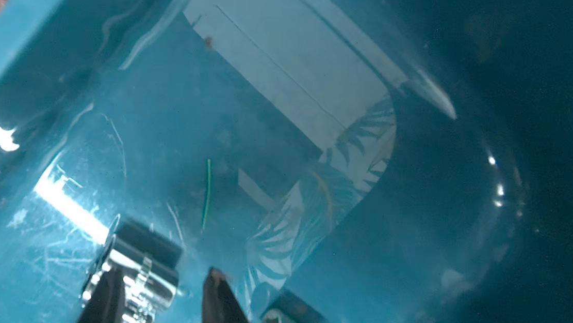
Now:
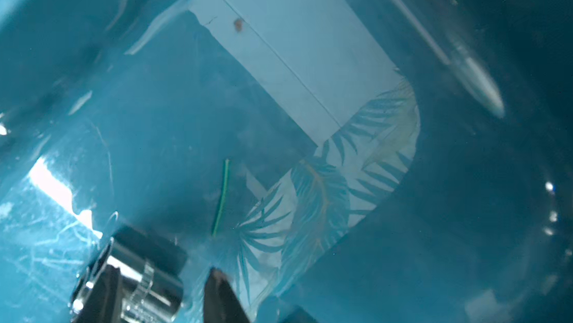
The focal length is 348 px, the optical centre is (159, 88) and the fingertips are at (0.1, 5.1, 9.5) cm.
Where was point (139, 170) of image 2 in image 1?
[134, 173]
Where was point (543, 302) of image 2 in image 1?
[498, 268]
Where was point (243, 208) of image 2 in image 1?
[229, 202]
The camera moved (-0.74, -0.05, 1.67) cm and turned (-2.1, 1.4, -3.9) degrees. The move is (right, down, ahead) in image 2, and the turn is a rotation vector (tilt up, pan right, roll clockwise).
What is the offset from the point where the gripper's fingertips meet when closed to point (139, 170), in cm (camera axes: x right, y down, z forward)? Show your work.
Same point in image 1: (134, 173)
Lens distortion: small
Without the rotation = (134, 173) rotated by (2.1, -1.4, 3.9) degrees = (120, 158)
Shift in x = 120 - 139 = -19 px
Pixels from centre = 120 - 159 = -39 px
Depth = (focal length * move right - pixels from centre * move ahead) / shift = (348 * (-0.74) - (-39) * 1.67) / (-19) = (-257.52 - (-65.13)) / (-19) = -192.39 / (-19) = 10.1 cm
Right of the camera ≈ -0.6 cm
Down from the camera ≈ 2.2 cm
Offset = (right, down, depth) - fingertips = (-0.6, 2.2, 10.1) - (0.1, 5.1, 9.5) = (-0.7, -2.9, 0.6) cm
Between the fingers? no
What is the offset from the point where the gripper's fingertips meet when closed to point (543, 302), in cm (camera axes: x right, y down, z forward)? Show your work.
Same point in image 1: (498, 268)
Lens distortion: small
Without the rotation = (498, 268) rotated by (2.1, -1.4, 3.9) degrees = (464, 270)
Shift in x = 464 - 543 = -79 px
Pixels from centre = 464 - 159 = 305 px
Depth = (focal length * move right - pixels from centre * move ahead) / shift = (348 * (-0.74) - 305 * 1.67) / (-79) = (-257.52 - 509.35) / (-79) = -766.87 / (-79) = 9.7 cm
Right of the camera ≈ 10.7 cm
Down from the camera ≈ 5.6 cm
Offset = (right, down, depth) - fingertips = (10.7, 5.6, 9.7) - (0.1, 5.1, 9.5) = (10.6, 0.5, 0.2) cm
Between the fingers? no
